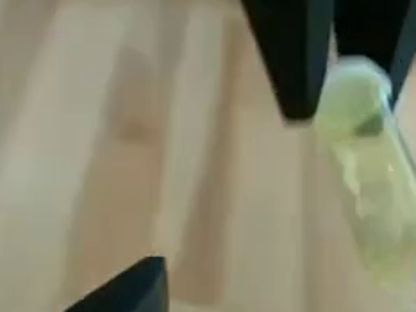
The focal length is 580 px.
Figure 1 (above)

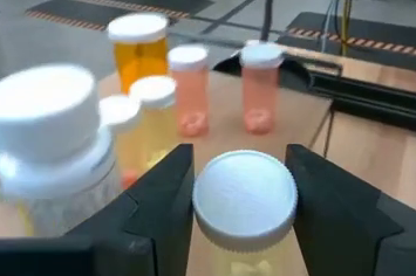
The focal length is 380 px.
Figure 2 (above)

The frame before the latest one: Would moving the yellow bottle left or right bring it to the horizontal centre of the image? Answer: left
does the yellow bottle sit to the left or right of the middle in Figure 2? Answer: left
